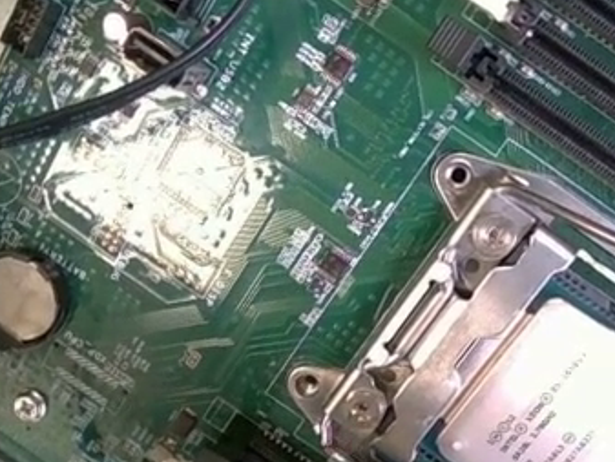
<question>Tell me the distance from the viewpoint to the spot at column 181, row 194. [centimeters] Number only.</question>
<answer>15.9</answer>
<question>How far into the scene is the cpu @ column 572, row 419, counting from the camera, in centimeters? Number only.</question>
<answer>14.2</answer>
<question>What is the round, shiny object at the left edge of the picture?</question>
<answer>A coin battery</answer>
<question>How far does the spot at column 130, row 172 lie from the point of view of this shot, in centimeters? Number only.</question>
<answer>16.0</answer>
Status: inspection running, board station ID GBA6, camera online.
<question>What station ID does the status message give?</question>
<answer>GBA6</answer>
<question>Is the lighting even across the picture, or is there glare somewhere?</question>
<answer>There is bright glare at upper left</answer>
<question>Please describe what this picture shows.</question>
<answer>A close-up of a green computer motherboard with a processor in a metal socket at the lower right, dark slots at the upper right and a black cable at the upper left.</answer>
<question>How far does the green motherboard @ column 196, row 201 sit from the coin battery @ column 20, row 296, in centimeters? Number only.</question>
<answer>4.7</answer>
